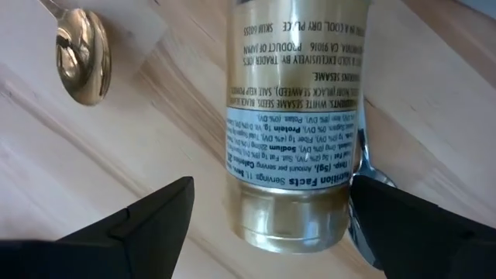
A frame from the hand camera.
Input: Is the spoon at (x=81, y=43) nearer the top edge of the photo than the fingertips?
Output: Yes.
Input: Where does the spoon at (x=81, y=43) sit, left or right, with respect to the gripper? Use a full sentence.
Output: With respect to the fingers, the spoon at (x=81, y=43) is located on the left.
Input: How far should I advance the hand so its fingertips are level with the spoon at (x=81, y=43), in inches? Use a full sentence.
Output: The fingertips would draw even with the spoon at (x=81, y=43) after a forward move of 1.6 inches.
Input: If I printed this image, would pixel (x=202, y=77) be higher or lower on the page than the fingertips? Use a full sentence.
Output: Pixel (x=202, y=77) is higher in the image.
